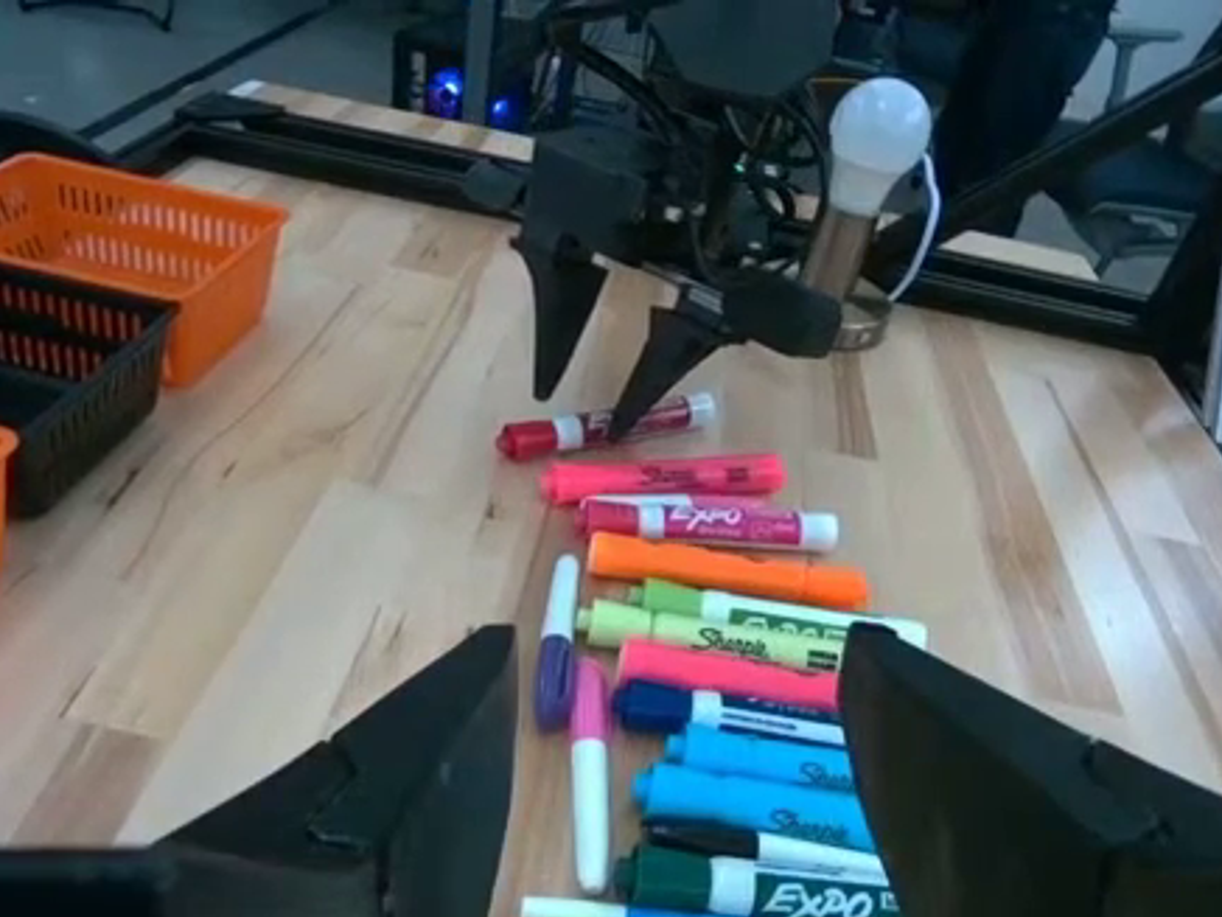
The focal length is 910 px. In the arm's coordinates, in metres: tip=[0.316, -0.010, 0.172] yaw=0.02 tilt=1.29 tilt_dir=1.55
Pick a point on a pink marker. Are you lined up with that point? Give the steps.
Pink marker: at (592, 685)
Where the gripper would land if lowered vertically: below the picture
Error right in the picture: about 0.006 m
Error up in the picture: about 0.152 m
Picture right, in the arm's axes = (cos(yaw), sin(yaw)) = (cos(0.02), sin(0.02)) = (1.000, 0.020)
Picture up, in the arm's axes = (-sin(yaw), cos(yaw)) = (-0.020, 1.000)
Move = error right * picture right + error up * picture up = 0.006 * (1.000, 0.020) + 0.152 * (-0.020, 1.000) = (0.003, 0.152) m
New position = tip + move = (0.316, -0.010) + (0.003, 0.152) = (0.319, 0.142) m
Distance to move = sqrt(0.003^2 + 0.152^2) = 0.152 m
Lined up (within 0.02 m)? 0.152 >= 0.02, so no
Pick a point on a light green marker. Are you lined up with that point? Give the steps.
Light green marker: at (668, 598)
Where the gripper would land if lowered vertically: below the picture
Error right in the picture: about 0.035 m
Error up in the picture: about 0.197 m
Picture right, in the arm's axes = (cos(yaw), sin(yaw)) = (cos(0.02), sin(0.02)) = (1.000, 0.020)
Picture up, in the arm's axes = (-sin(yaw), cos(yaw)) = (-0.020, 1.000)
Move = error right * picture right + error up * picture up = 0.035 * (1.000, 0.020) + 0.197 * (-0.020, 1.000) = (0.031, 0.198) m
New position = tip + move = (0.316, -0.010) + (0.031, 0.198) = (0.347, 0.188) m
Distance to move = sqrt(0.031^2 + 0.198^2) = 0.200 m
Lined up (within 0.02 m)? 0.200 >= 0.02, so no
